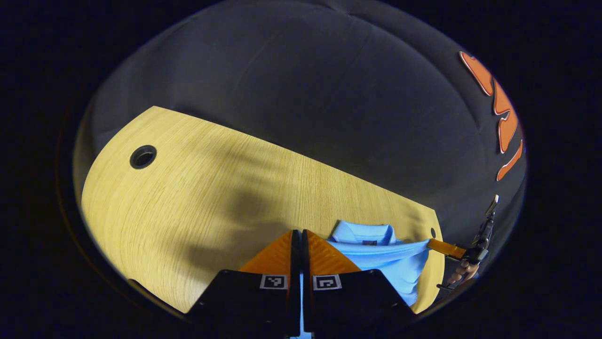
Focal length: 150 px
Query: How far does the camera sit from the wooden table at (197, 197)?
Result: approx. 160 mm
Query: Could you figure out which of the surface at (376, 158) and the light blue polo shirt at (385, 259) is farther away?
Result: the surface at (376, 158)
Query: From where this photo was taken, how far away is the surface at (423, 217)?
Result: approx. 366 mm
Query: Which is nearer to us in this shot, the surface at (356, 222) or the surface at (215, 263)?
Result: the surface at (215, 263)
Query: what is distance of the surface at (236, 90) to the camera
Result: approx. 177 mm
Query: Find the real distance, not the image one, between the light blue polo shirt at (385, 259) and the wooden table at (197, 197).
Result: approx. 306 mm
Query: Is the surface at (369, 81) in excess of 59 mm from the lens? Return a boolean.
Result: true
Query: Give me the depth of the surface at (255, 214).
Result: approx. 184 mm
